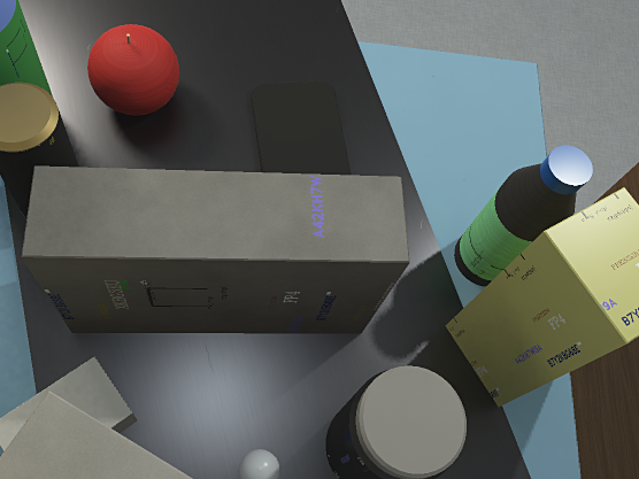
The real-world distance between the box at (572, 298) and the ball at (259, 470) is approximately two hundred thirty-seven millimetres.
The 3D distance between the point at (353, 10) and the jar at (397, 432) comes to one thousand three hundred fifty-seven millimetres.
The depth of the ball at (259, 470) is four hundred seventy-five millimetres.
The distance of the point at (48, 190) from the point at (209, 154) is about two hundred fourteen millimetres.
